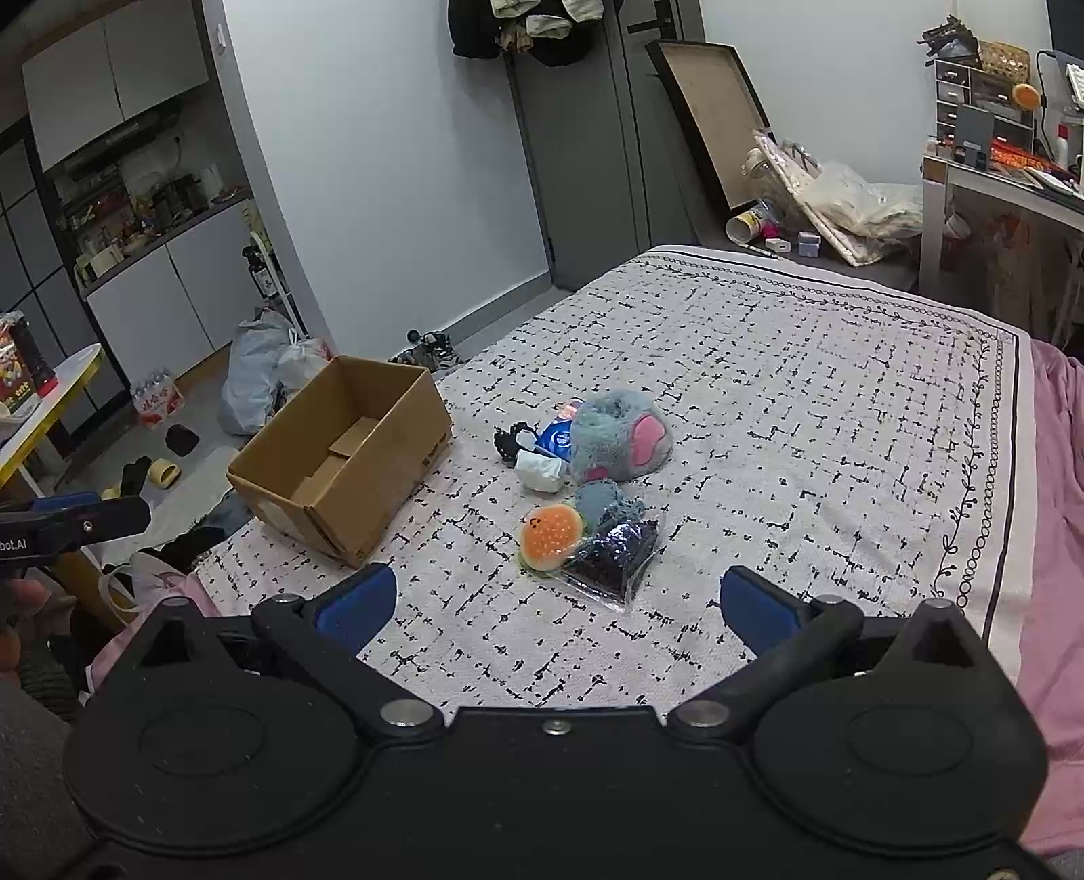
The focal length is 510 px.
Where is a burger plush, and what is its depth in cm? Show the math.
Pixel: (551, 539)
Opposite edges: (525, 565), (571, 507)
Span in pixels = sqrt((571 - 525)^2 + (565 - 507)^2) = 74 px
True span ≈ 6.2 cm
Depth = focal length * true span / span in pixels = 510 * 6.2 / 74 = 42.7 cm
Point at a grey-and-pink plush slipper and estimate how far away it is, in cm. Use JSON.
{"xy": [620, 437], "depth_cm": 43.7}
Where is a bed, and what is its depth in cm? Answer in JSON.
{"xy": [780, 380], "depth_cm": 53.3}
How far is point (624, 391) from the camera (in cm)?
48.0
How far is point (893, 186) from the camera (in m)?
0.795
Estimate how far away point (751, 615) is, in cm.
10.7
